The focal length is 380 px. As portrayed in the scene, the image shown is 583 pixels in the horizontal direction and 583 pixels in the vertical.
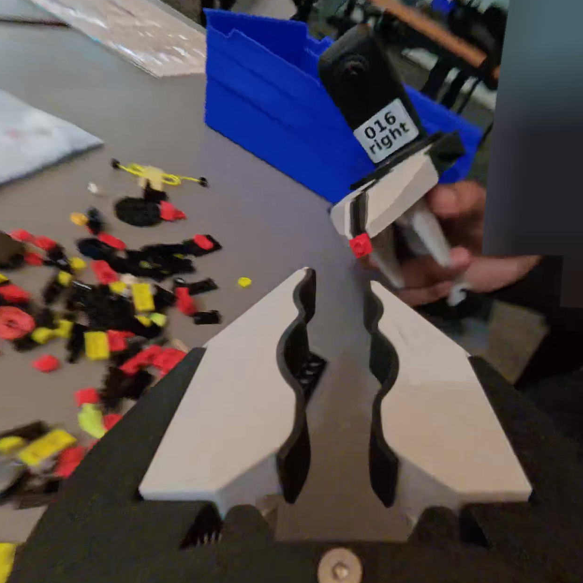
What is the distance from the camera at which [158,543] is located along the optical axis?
0.058 meters

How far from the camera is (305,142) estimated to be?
15.48 inches

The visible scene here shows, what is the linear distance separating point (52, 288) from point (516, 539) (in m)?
0.244

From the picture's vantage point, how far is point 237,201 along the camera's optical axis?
362 millimetres

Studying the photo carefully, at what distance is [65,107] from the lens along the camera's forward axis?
379 mm

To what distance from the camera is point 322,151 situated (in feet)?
1.278

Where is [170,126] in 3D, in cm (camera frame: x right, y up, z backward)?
(-11.6, 16.6, -42.0)

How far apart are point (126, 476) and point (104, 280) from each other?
0.648 ft

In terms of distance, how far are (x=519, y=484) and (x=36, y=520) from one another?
0.177 metres

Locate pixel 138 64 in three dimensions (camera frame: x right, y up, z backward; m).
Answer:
(-0.171, 0.265, -0.497)

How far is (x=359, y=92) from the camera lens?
26.2cm

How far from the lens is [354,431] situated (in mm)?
222

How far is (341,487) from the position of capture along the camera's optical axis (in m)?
0.195

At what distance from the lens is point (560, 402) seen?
0.231m

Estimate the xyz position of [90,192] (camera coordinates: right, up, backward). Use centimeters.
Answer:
(-14.2, 7.0, -30.8)
